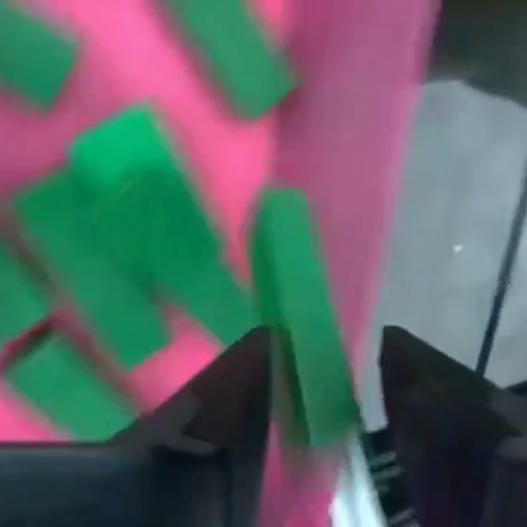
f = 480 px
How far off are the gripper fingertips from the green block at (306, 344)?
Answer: 0.8 centimeters
